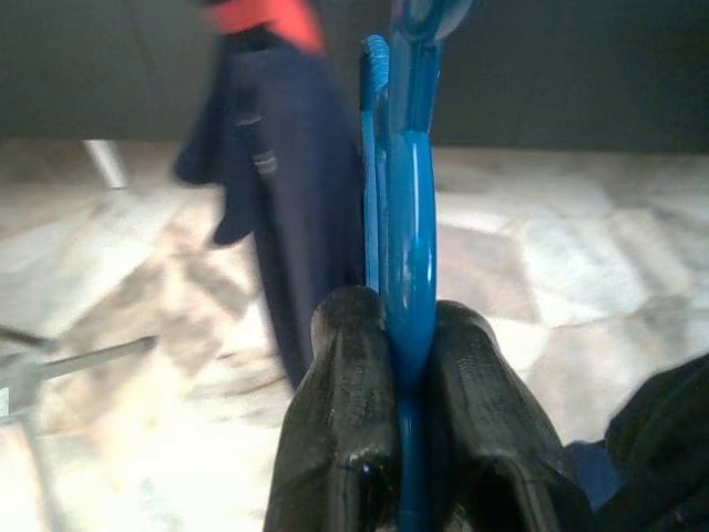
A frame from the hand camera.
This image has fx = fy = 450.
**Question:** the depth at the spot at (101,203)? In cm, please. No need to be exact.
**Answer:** 114cm

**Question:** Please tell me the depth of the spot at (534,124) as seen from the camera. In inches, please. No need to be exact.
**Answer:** 36in

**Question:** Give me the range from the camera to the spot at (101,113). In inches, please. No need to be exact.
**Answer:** 36in

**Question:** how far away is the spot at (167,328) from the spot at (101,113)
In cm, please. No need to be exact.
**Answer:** 47cm

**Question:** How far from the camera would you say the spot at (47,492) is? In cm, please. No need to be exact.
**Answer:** 72cm

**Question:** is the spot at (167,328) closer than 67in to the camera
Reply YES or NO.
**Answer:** YES

